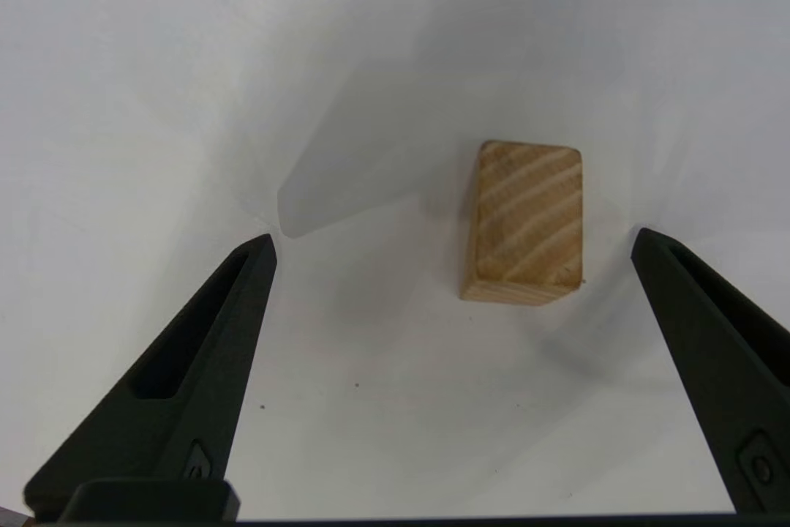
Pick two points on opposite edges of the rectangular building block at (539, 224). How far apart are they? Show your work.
Physical size ≈ 2.6 cm
Edge pixels: (471, 219), (582, 228)
Apparent size = √((582 - 471)² + (228 - 219)²) = 111 px
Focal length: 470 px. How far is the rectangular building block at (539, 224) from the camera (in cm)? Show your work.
Depth = focal length · physical size / apparent size = 470 · 2.6 / 111 = 11.0 cm
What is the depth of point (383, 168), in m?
0.121
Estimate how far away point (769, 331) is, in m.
0.085
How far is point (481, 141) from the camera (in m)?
0.116
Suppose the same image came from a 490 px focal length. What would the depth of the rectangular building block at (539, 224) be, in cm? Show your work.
Depth = focal length · physical size / apparent size = 490 · 2.6 / 111 = 11.5 cm
